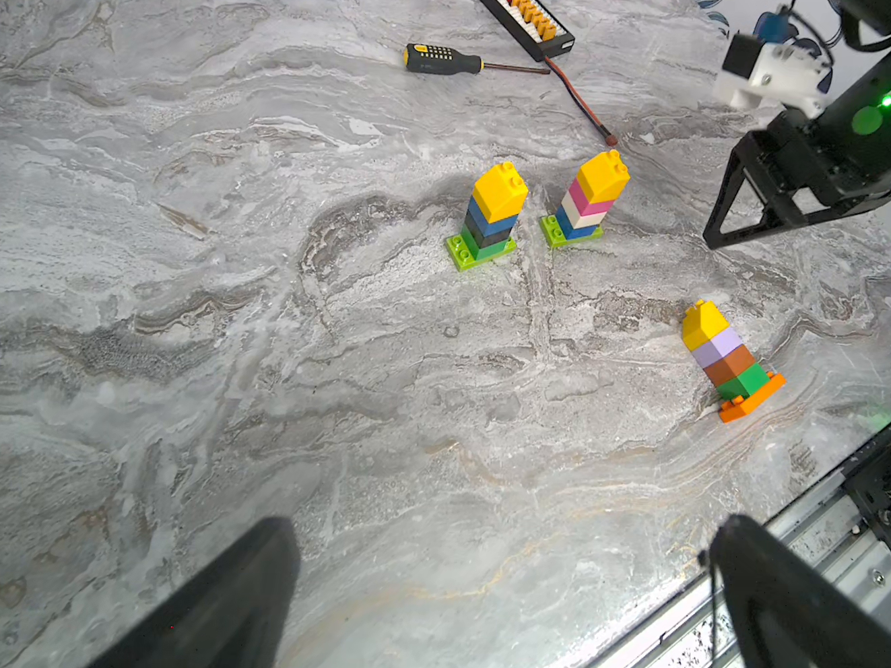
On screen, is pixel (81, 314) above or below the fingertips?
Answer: above
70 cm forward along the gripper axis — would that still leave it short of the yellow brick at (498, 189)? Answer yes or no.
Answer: no
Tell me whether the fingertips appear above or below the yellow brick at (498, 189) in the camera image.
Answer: below
